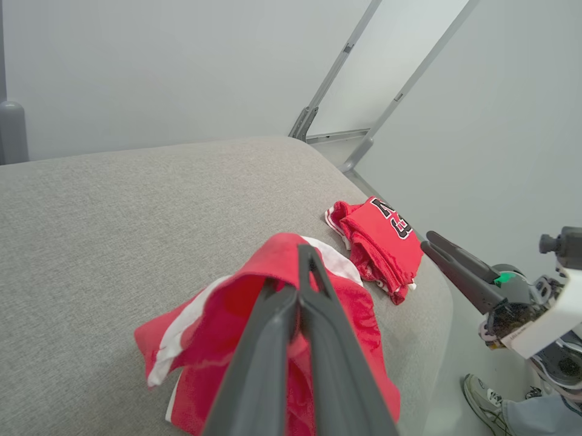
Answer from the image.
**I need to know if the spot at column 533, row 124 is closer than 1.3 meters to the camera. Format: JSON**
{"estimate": true}

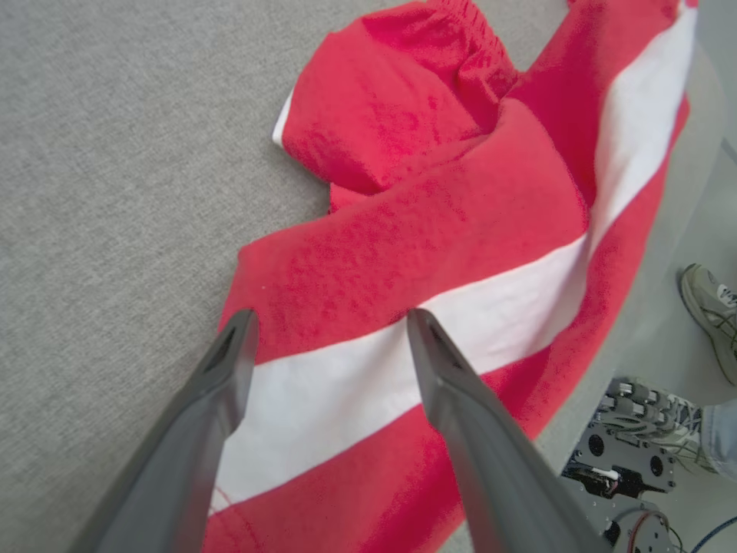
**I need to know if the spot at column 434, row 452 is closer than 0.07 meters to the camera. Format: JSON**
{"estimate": false}

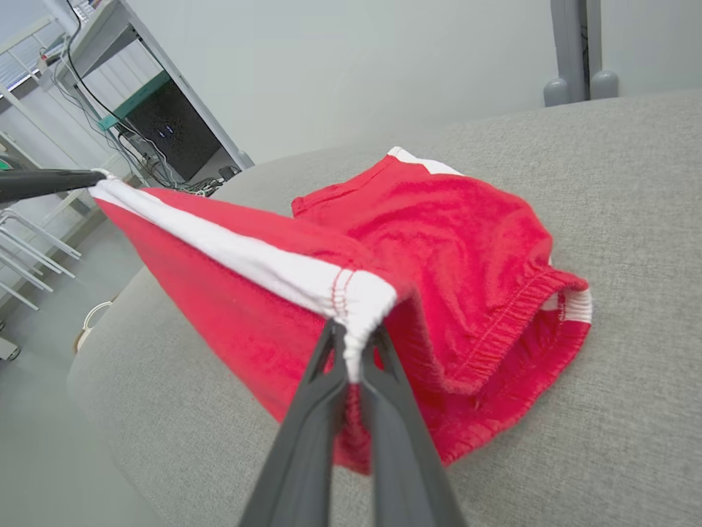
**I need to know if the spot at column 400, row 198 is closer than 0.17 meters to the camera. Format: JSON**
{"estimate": false}

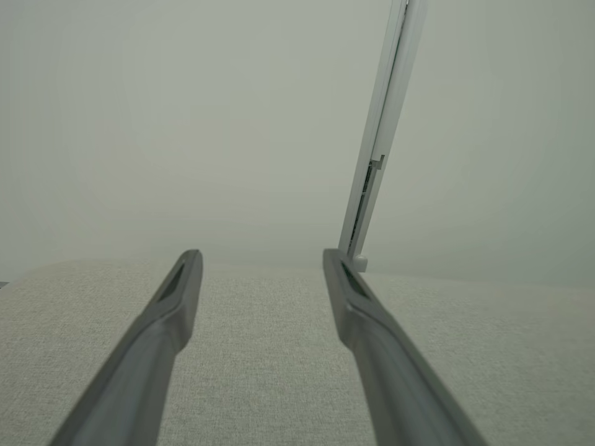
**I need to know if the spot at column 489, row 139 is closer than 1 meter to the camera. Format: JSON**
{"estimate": true}

